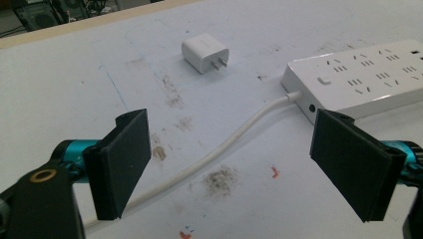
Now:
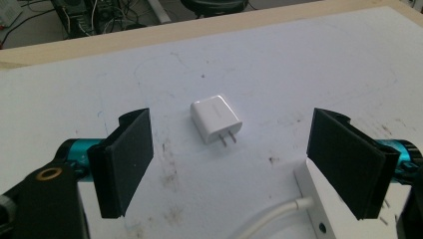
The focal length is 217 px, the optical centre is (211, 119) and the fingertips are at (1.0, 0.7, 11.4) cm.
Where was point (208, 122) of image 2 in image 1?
[198, 52]
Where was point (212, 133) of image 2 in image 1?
[205, 59]
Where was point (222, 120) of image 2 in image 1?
[211, 49]
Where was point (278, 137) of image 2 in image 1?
[262, 63]
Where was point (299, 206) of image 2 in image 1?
[290, 97]
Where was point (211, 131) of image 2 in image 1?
[202, 57]
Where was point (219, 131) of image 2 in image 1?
[210, 57]
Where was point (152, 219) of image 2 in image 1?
[165, 129]
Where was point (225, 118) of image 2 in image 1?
[213, 46]
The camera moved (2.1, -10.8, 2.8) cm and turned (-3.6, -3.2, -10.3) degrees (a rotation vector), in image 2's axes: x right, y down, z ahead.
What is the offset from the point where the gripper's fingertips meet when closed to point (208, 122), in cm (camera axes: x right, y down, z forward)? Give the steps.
Match in image 1: (198, 52)
Lens distortion: small
Corrected for the turn = (198, 52) rotated by (3.6, 3.2, 10.3) degrees = (224, 37)
Parallax in y = 37 − 122 = -85 px
Pixels from centre = 37 − 119 = -82 px
Depth = (focal length × move down − pixels from centre × move ahead) ÷ parallax = (217 × (-10.8) − (-82) × 2.8) ÷ (-85) = (-2343.6 − (-229.6)) ÷ (-85) = -2114 ÷ (-85) = 24.9 cm
Right of the camera = (x − centre x) × depth ÷ focal length = (208 − 211) × 24.9 ÷ 217 = -0.3 cm
Down from the camera = (y − centre y) × depth ÷ focal length = (122 − 119) × 24.9 ÷ 217 = 0.3 cm
From the fingertips = (right, down, depth) − fingertips = (-0.3, 0.3, 24.9) − (1.0, 0.7, 11.4) = (-1.3, -0.4, 13.5) cm
Between the fingers? no
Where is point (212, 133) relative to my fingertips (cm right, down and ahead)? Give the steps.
Match in image 1: (205, 59)
Lens distortion: small
Corrected for the turn = (205, 59) rotated by (3.6, 3.2, 10.3) degrees = (229, 45)
Parallax in y = 45 − 133 = -88 px
Pixels from centre = 45 − 119 = -74 px
Depth = (focal length × move down − pixels from centre × move ahead) ÷ parallax = (217 × (-10.8) − (-74) × 2.8) ÷ (-88) = (-2343.6 − (-207.2)) ÷ (-88) = -2136.4 ÷ (-88) = 24.3 cm
Right of the camera = (x − centre x) × depth ÷ focal length = (212 − 211) × 24.3 ÷ 217 = 0.1 cm
Down from the camera = (y − centre y) × depth ÷ focal length = (133 − 119) × 24.3 ÷ 217 = 1.6 cm
From the fingertips = (right, down, depth) − fingertips = (0.1, 1.6, 24.3) − (1.0, 0.7, 11.4) = (-0.9, 0.9, 12.9) cm
Between the fingers? no
